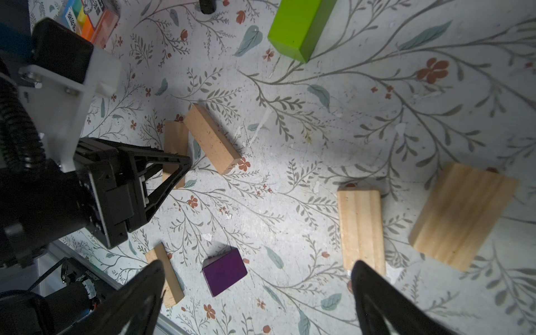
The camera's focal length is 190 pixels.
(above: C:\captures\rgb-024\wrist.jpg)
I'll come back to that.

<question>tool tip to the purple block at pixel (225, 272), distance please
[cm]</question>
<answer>12.9 cm</answer>
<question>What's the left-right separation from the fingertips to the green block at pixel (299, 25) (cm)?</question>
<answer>3.2 cm right</answer>
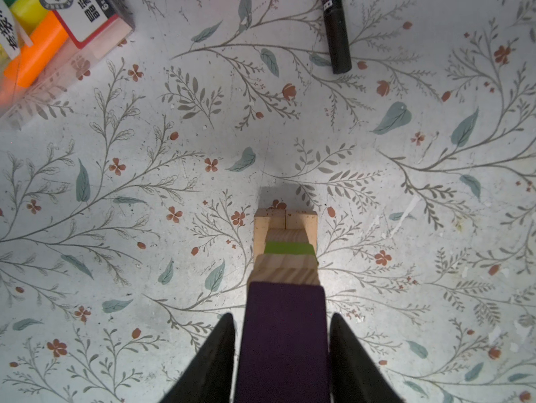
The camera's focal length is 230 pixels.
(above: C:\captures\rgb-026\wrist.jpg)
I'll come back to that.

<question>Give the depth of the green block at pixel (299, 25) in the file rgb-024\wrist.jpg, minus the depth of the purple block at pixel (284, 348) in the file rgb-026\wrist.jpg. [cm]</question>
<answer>6.4 cm</answer>
